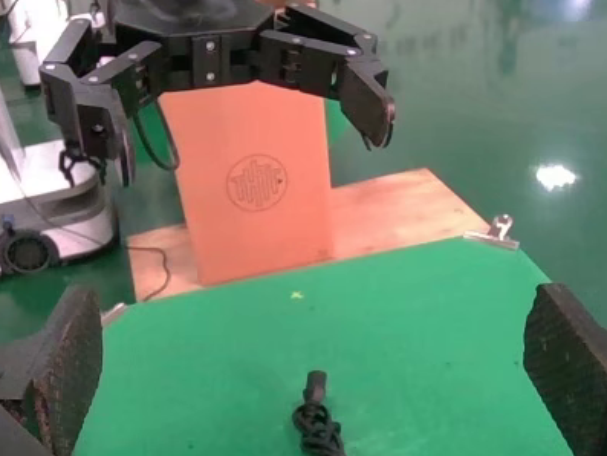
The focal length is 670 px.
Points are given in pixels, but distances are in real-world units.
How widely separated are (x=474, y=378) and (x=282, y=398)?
8.10 inches

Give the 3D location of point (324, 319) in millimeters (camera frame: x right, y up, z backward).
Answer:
(25, -110, -797)

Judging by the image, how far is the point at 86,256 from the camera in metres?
2.028

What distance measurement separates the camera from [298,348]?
0.754m

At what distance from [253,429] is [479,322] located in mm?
304

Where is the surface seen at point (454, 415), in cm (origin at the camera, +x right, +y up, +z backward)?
(15.1, -18.8, -66.2)

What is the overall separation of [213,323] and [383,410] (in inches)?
9.27

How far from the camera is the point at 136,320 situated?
0.798m

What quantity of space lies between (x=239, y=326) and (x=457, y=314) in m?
0.261

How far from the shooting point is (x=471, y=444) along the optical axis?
0.631 metres

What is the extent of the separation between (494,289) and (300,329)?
0.829 feet

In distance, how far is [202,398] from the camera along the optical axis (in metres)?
0.686

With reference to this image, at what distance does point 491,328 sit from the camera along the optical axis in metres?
0.775

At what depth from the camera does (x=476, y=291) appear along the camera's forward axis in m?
0.838

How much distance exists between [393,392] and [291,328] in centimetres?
15.2

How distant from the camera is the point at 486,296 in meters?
0.829

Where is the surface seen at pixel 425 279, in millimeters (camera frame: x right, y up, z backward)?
(156, -67, -862)

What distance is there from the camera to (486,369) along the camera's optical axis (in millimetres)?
718
